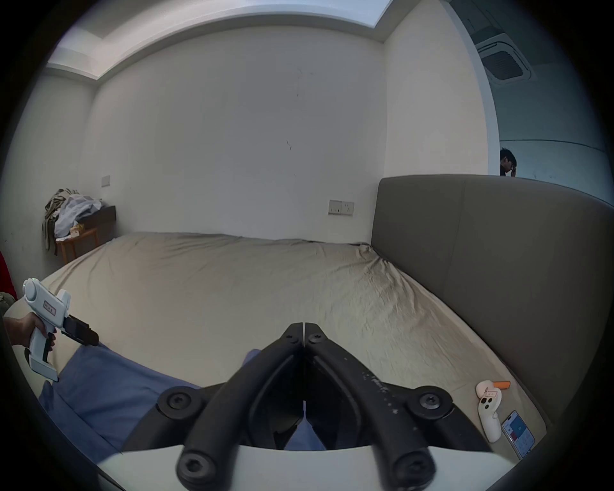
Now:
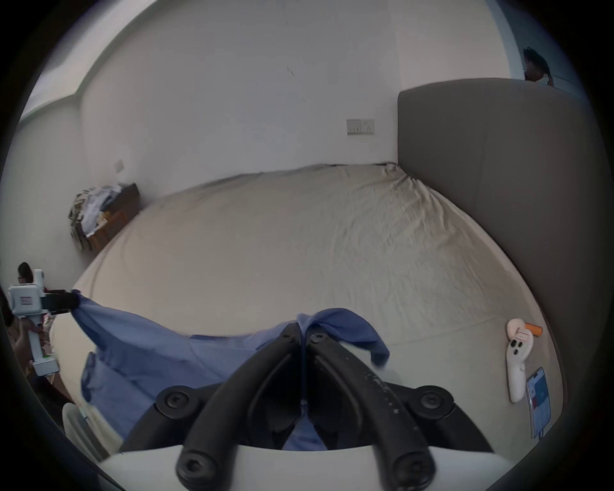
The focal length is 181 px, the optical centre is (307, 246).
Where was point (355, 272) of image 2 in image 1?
hidden
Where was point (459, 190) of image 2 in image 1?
[428, 275]
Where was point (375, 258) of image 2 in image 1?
[355, 342]
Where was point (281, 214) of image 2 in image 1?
[262, 289]
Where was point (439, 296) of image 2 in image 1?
[413, 373]
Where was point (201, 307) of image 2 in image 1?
[181, 376]
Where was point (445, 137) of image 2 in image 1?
[420, 227]
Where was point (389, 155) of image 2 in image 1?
[364, 237]
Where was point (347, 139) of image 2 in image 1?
[326, 219]
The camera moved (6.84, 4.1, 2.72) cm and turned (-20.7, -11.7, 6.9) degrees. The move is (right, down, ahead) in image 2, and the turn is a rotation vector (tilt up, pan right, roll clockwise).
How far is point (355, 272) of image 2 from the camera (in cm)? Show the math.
Same point in image 1: hidden, so can't triangulate
Estimated depth ≈ 37.6 cm
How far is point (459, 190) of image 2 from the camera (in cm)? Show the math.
Same point in image 1: (428, 275)
Lens distortion: too large to triangulate
Estimated depth ≈ 48.3 cm
